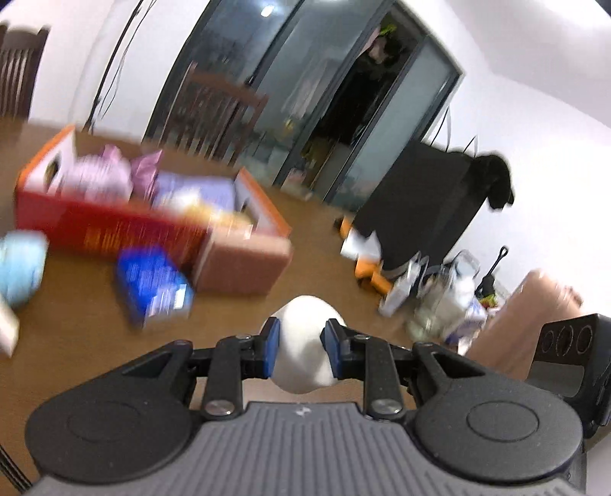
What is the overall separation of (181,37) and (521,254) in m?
3.12

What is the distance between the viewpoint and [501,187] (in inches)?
19.52

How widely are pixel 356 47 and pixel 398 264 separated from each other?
207.0 cm

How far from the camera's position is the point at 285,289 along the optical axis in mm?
388

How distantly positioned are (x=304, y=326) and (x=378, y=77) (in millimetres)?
2708

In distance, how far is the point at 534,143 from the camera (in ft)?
6.29

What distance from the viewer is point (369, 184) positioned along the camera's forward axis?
275.7 cm

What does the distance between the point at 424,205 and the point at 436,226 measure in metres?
0.06

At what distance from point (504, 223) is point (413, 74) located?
1614 millimetres

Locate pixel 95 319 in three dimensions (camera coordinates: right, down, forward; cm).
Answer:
(-17.9, 5.5, 19.2)

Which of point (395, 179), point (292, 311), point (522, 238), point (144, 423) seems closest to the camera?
point (144, 423)

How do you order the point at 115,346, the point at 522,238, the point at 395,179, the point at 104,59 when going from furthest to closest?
1. the point at 522,238
2. the point at 104,59
3. the point at 395,179
4. the point at 115,346

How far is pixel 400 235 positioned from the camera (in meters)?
0.64

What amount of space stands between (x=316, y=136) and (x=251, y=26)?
1158 mm

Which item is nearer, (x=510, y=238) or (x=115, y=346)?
(x=115, y=346)

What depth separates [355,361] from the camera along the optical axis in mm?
99

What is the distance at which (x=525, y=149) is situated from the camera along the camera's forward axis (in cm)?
199.6

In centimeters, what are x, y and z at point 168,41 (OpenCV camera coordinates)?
(-83.4, -132.0, 123.7)

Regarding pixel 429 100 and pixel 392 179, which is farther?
pixel 429 100

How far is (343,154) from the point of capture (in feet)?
8.38

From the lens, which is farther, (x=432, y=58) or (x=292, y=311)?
(x=432, y=58)

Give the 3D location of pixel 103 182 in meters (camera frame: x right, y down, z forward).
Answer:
(-0.260, -0.094, 0.294)

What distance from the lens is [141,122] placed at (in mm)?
1494
